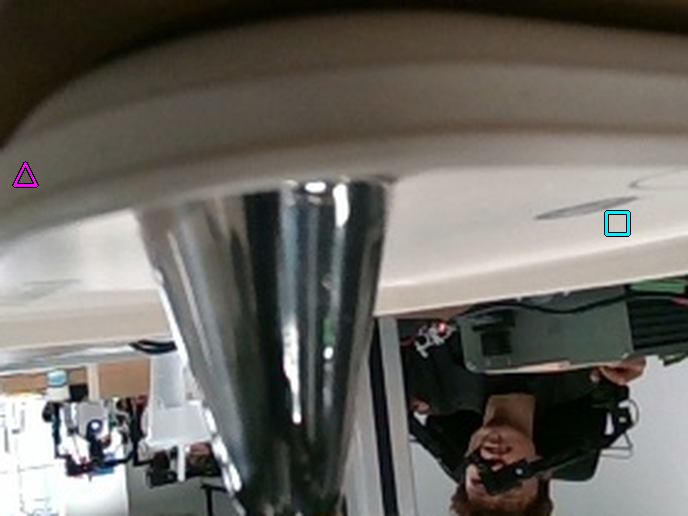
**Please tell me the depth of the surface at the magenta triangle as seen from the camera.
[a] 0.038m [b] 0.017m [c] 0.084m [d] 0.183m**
c

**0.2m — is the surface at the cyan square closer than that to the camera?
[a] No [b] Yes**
a

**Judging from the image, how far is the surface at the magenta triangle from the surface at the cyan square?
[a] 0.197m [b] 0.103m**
a

